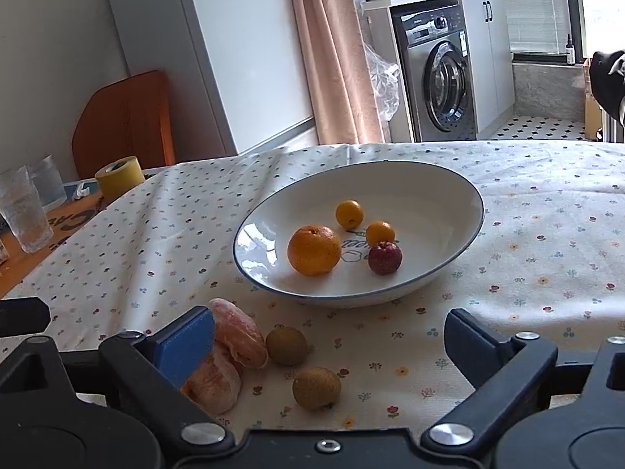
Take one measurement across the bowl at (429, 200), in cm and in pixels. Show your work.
Actual size ≈ 19.7 cm
Opposite edges: (236, 264), (483, 206)
Apparent size = sqrt((483 - 236)^2 + (264 - 206)^2) = 254 px
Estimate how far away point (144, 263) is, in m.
0.399
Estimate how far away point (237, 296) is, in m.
0.341
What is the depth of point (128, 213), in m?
0.556
